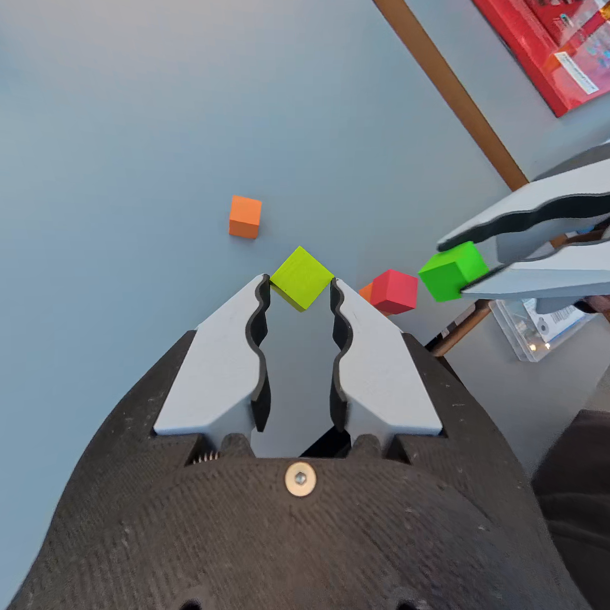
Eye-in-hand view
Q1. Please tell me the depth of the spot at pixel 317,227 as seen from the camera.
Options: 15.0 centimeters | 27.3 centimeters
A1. 27.3 centimeters

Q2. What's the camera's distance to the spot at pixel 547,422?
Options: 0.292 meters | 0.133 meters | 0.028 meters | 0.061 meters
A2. 0.292 meters

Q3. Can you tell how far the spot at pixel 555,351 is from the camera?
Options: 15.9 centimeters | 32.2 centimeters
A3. 32.2 centimeters

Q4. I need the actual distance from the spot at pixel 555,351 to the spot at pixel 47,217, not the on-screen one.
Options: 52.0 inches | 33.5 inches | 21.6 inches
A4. 21.6 inches

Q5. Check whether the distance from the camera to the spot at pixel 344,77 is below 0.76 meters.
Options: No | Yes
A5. Yes

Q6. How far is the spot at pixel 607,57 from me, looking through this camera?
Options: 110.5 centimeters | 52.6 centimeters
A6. 52.6 centimeters

